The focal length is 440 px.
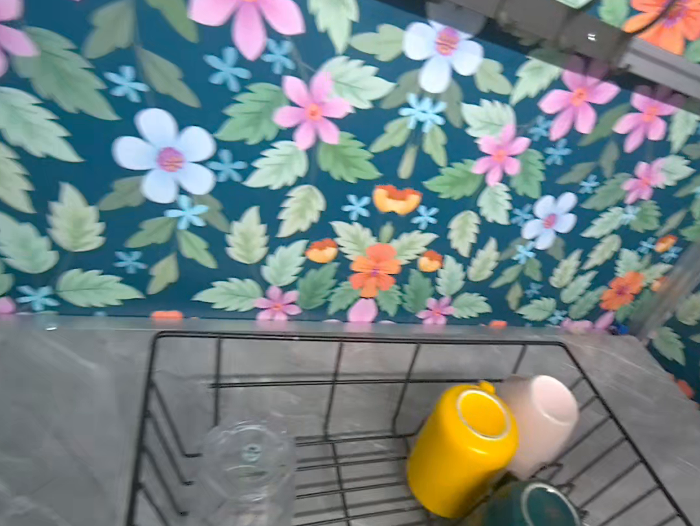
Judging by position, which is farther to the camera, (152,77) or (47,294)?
(47,294)

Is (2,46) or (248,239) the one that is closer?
(2,46)

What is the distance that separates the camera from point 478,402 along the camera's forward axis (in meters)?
0.376

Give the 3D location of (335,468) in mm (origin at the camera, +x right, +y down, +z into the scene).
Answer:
(-14, 199, 434)

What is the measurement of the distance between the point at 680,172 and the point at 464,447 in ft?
1.849

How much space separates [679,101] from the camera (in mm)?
549

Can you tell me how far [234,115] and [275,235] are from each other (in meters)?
0.135

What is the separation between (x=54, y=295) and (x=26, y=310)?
0.034 metres

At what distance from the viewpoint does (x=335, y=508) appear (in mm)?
402

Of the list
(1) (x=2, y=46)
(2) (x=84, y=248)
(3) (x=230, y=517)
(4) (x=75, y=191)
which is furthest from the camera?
(2) (x=84, y=248)

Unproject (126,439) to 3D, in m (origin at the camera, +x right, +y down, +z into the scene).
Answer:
(-0.204, 0.155, 0.417)

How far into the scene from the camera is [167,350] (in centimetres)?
50.6

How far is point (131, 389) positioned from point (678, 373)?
35.41 inches

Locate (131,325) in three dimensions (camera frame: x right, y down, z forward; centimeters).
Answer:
(-24.8, 7.1, 53.0)

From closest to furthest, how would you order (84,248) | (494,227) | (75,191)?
1. (75,191)
2. (84,248)
3. (494,227)

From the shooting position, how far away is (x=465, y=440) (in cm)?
34.3

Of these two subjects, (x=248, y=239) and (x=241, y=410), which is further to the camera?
(x=248, y=239)

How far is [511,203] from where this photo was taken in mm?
591

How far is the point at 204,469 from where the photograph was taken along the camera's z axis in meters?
0.296

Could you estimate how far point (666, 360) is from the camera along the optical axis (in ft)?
2.541

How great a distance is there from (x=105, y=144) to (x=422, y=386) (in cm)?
42.0

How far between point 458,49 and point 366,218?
203 millimetres

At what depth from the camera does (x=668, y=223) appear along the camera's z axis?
0.674 meters
